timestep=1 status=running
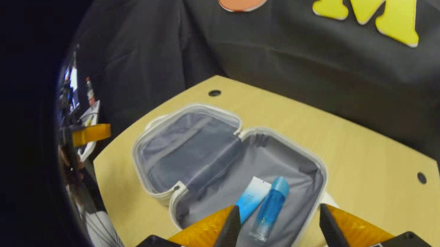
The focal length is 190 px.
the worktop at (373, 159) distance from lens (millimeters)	393
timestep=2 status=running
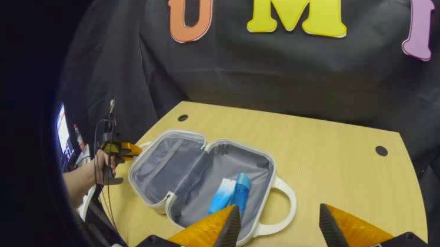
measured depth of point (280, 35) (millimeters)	615
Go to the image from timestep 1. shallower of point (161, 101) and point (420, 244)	point (420, 244)
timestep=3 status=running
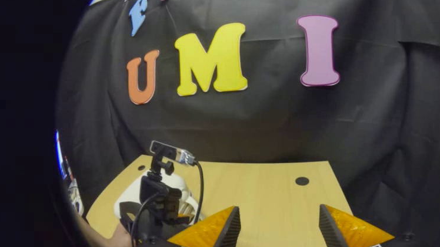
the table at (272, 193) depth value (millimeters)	643
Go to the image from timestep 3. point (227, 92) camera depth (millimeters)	816
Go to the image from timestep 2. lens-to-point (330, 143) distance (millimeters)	575
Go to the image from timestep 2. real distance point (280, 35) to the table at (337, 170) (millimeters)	564
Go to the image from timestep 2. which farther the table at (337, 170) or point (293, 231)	table at (337, 170)
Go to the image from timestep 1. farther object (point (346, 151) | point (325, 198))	point (346, 151)
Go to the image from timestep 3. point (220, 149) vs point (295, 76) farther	point (220, 149)
